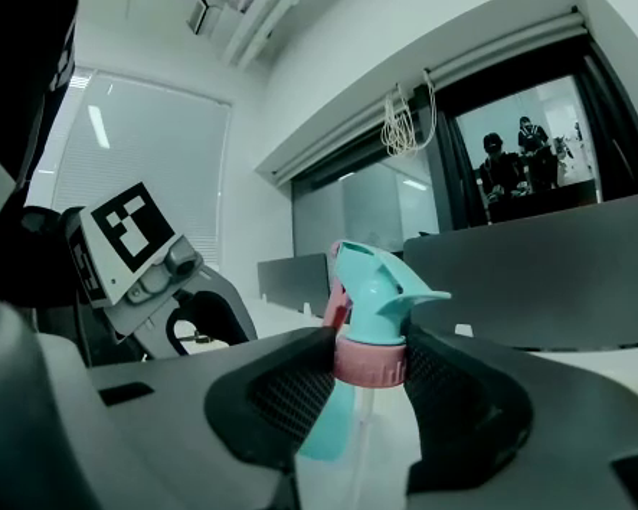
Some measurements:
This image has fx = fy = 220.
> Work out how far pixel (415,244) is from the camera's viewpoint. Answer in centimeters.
About 46.0 cm
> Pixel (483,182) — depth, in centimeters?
About 81.6 cm
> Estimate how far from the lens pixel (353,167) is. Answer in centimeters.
About 147.7 cm
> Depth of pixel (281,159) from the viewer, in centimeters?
About 152.4 cm
